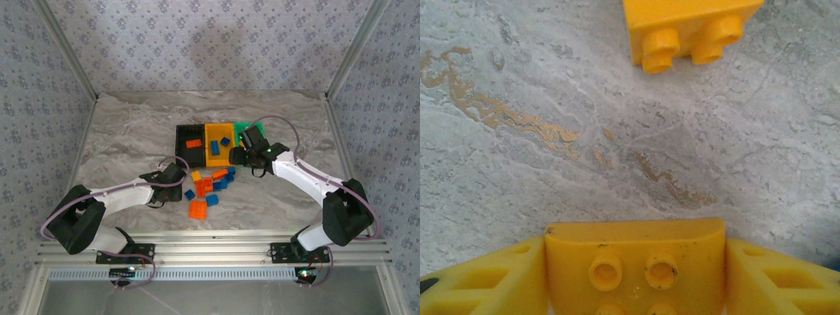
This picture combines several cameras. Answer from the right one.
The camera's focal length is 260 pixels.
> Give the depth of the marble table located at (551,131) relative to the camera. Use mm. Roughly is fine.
92
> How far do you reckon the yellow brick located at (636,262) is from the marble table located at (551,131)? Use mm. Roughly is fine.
53
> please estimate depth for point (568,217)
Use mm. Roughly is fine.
95
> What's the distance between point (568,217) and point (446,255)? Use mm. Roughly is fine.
50
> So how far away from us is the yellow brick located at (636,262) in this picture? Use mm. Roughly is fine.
75
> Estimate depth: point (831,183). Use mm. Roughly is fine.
91
